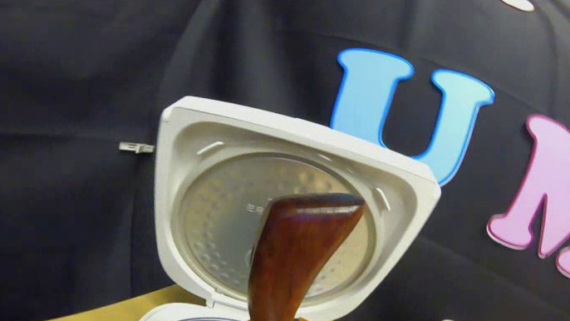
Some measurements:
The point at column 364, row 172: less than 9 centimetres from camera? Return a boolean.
False
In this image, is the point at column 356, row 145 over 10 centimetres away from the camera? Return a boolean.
True
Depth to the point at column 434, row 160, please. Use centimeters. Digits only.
46.5
